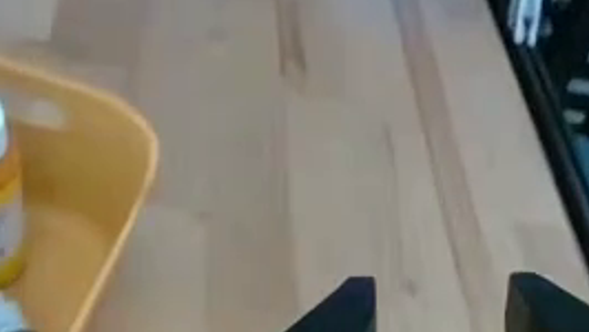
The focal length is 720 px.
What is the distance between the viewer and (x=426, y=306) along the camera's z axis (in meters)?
0.382

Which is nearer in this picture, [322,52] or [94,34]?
[94,34]

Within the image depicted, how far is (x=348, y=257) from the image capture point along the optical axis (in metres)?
0.392

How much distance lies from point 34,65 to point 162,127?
8.2 cm

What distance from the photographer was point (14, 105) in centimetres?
33.1

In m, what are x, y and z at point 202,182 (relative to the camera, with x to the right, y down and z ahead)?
(-0.049, 0.009, 0.405)

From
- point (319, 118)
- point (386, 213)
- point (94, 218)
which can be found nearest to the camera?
point (94, 218)

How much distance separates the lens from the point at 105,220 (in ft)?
1.158

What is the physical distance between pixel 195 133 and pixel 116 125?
0.358 feet

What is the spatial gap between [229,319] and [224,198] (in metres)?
0.075

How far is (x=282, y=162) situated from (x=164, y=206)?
0.252 feet

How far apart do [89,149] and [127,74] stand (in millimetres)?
121

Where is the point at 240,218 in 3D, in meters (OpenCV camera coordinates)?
(-0.028, 0.028, 0.394)

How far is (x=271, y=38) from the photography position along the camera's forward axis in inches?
19.80

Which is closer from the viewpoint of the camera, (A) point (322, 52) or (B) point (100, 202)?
(B) point (100, 202)

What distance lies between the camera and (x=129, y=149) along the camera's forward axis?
321 mm

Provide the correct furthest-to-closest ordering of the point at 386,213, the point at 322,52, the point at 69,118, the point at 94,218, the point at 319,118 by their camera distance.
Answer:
the point at 322,52 → the point at 319,118 → the point at 386,213 → the point at 94,218 → the point at 69,118

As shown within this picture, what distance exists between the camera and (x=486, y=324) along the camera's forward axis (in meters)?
0.383

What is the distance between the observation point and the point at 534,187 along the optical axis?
1.533 ft

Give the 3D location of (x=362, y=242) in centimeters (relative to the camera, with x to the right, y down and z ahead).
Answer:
(3.9, 4.3, 40.2)

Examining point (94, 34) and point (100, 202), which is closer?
point (100, 202)

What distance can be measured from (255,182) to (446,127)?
14.9cm

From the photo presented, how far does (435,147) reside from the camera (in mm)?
471
